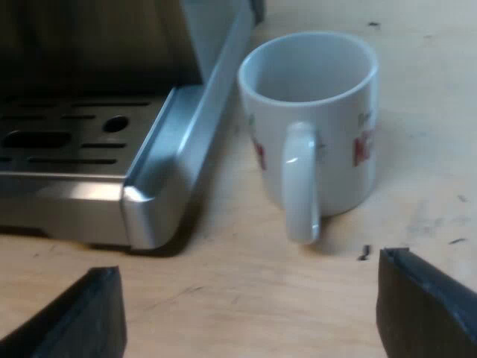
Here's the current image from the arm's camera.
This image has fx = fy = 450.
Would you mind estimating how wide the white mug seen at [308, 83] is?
8 centimeters.

